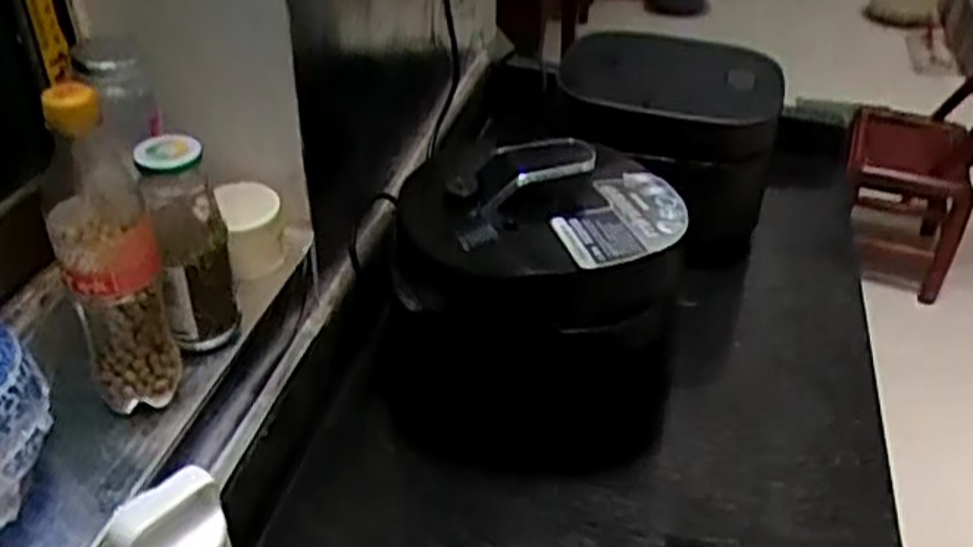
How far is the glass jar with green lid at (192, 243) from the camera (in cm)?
67.4
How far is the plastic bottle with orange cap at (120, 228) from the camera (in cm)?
60.7
